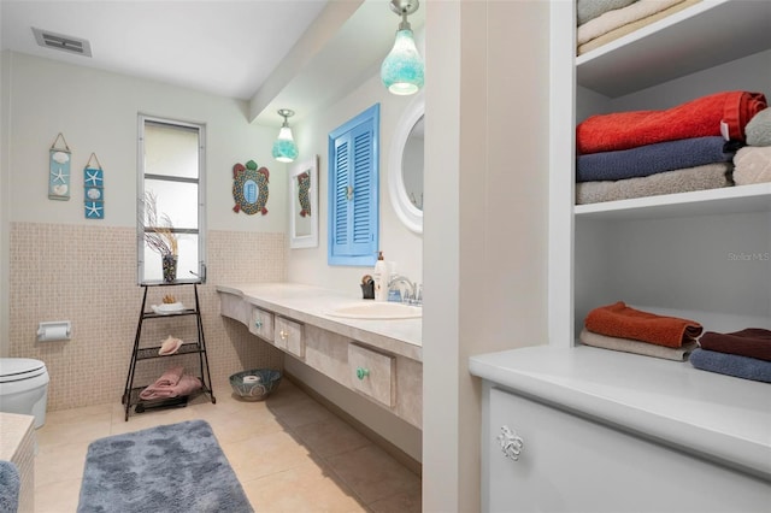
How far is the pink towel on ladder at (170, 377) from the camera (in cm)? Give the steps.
Opposite edges: (153, 383), (183, 369)
Actual size ≈ 25.1 cm
Size in the image = √((183 − 153)² + (383 − 369)²) = 33 px
Focal length ≈ 390 px
Depth = focal length × actual size ÷ size in the image = 390 × 25.1 ÷ 33 = 296.6 cm
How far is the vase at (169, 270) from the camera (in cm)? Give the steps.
Opposite edges: (169, 254), (169, 283)
Actual size ≈ 22.9 cm
Size in the image = 283 − 254 = 29 px
Depth = focal length × actual size ÷ size in the image = 390 × 22.9 ÷ 29 = 308.0 cm
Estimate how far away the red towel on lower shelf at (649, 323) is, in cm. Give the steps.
Opposite edges: (587, 313), (701, 334)
Actual size ≈ 26.8 cm
Size in the image = √((701 − 587)² + (334 − 313)²) = 116 px
Depth = focal length × actual size ÷ size in the image = 390 × 26.8 ÷ 116 = 90.1 cm
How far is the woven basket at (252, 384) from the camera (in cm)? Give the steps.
Opposite edges: (229, 382), (281, 377)
Actual size ≈ 40.4 cm
Size in the image = √((281 − 229)² + (382 − 377)²) = 52 px
Depth = focal length × actual size ÷ size in the image = 390 × 40.4 ÷ 52 = 303.0 cm
